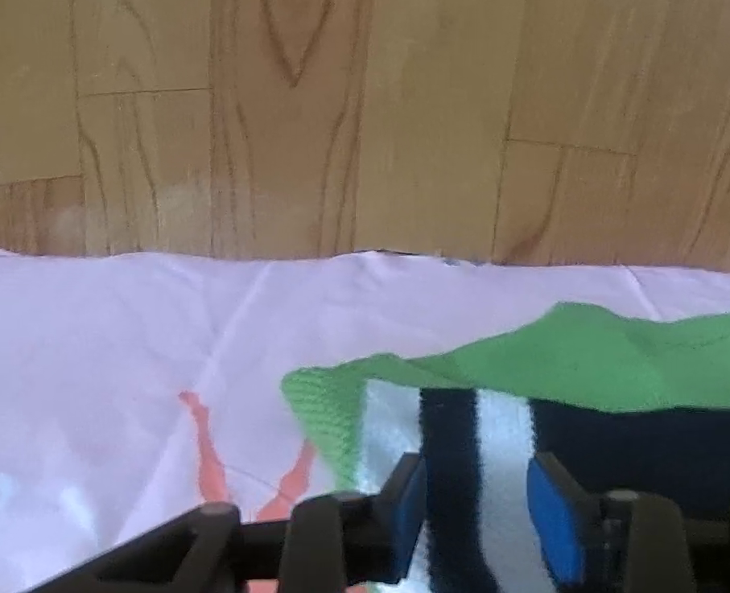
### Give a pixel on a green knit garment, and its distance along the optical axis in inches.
column 672, row 376, 9.7in

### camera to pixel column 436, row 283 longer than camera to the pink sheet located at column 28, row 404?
yes

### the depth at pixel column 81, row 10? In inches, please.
11.4

